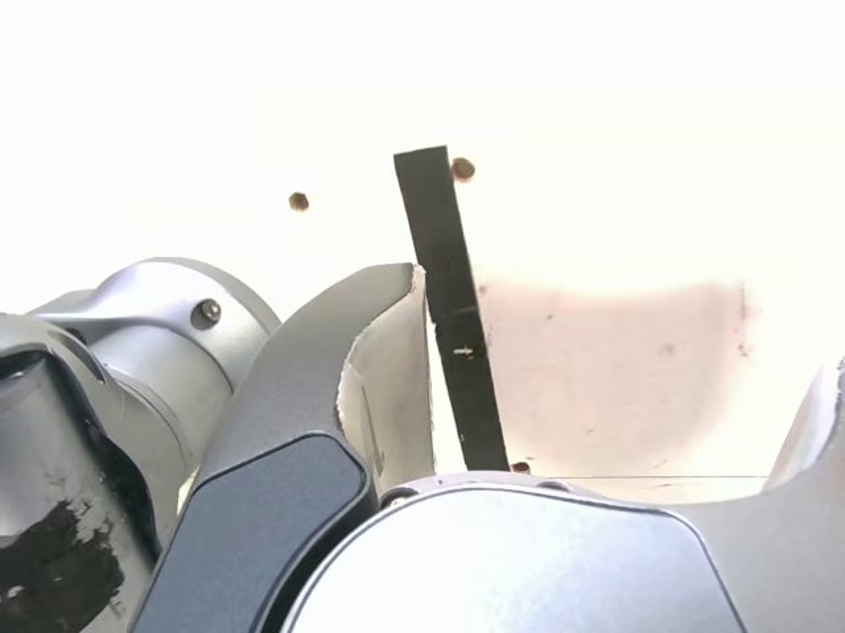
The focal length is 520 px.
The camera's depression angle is 61 deg.
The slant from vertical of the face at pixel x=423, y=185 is 90 deg.
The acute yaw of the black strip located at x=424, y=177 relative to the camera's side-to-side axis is 77 deg.
